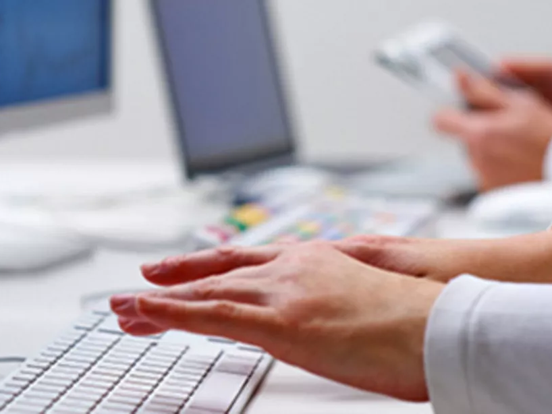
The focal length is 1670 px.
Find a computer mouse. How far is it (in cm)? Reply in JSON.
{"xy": [534, 205], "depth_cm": 125.6}
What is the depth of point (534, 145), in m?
1.414
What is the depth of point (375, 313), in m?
0.801
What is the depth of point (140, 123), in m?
2.026
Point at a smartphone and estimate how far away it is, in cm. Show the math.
Pixel: (438, 62)
Edges: (379, 48), (525, 86)
Apparent size = √((525 − 379)² + (86 − 48)²) = 151 px
True size ≈ 13.6 cm
Depth = focal length × true size / apparent size = 1670 × 13.6 / 151 = 150.4 cm
